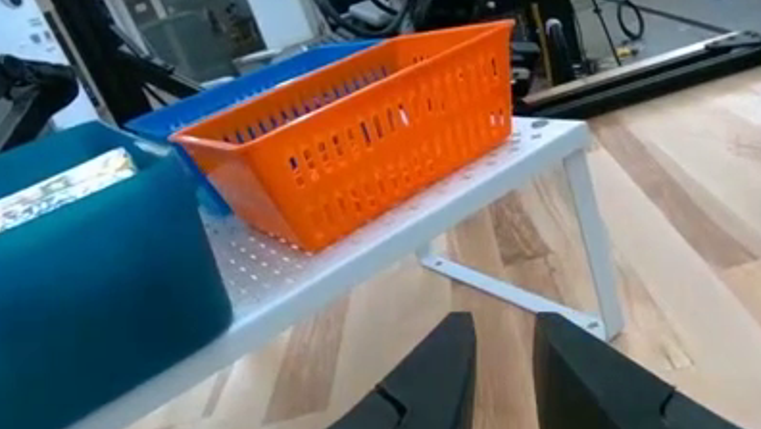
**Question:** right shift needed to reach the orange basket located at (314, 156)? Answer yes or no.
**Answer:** No.

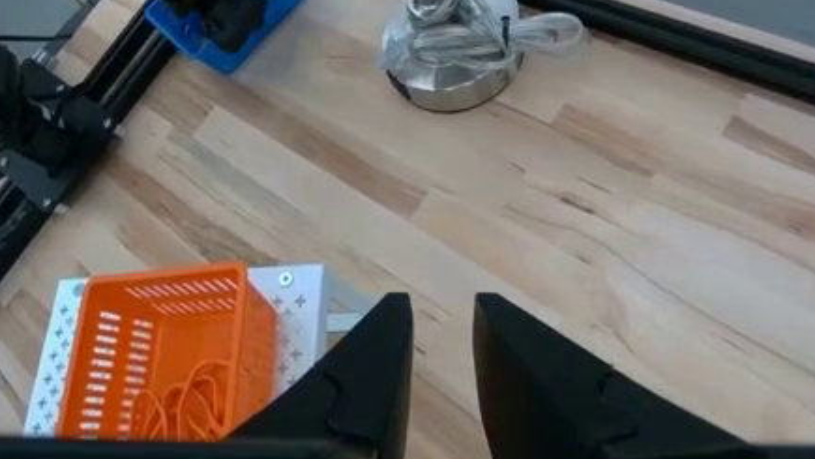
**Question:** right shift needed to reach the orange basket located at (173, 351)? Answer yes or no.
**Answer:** No.

